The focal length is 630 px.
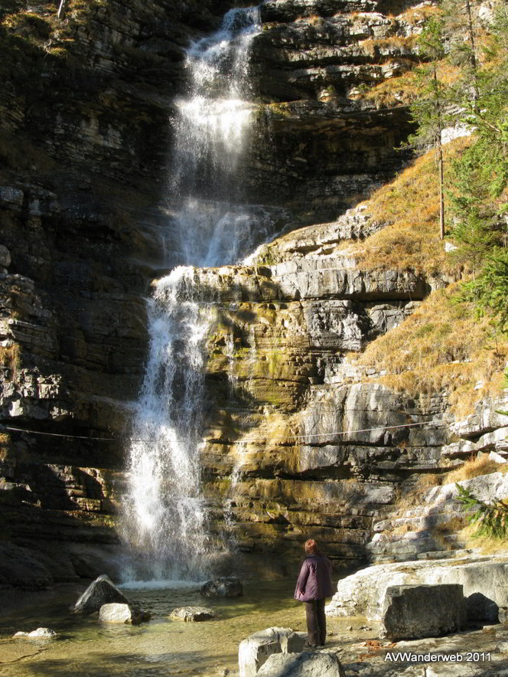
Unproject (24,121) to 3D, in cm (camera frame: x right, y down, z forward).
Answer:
(-1173, -1107, 3219)

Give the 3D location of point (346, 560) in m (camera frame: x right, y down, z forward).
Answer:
(2.62, 6.26, 17.77)

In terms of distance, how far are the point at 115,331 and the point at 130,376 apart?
6.14 ft

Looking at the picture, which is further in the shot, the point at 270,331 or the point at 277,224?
the point at 277,224

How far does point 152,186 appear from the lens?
113 ft

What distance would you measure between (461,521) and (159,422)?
10.3m

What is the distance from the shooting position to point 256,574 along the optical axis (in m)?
17.5

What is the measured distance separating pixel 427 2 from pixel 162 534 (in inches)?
1446

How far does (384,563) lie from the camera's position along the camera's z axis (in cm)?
1677

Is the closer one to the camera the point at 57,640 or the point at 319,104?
the point at 57,640

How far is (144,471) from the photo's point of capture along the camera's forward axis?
20172 mm

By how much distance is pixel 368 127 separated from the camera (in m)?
35.6

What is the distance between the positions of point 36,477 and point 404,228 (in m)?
18.7

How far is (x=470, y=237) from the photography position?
869 inches

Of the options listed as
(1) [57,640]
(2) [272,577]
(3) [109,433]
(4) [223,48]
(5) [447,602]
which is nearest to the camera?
(5) [447,602]

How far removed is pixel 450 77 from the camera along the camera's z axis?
36.0 metres

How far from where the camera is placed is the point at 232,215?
33.1 meters

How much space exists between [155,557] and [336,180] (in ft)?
82.5

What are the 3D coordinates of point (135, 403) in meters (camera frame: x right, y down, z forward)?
(-4.21, 2.29, 22.34)

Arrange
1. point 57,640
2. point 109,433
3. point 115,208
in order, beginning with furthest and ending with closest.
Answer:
1. point 115,208
2. point 109,433
3. point 57,640

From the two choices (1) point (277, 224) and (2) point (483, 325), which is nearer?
(2) point (483, 325)

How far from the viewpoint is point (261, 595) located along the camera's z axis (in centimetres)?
1498

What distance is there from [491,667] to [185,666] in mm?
4314
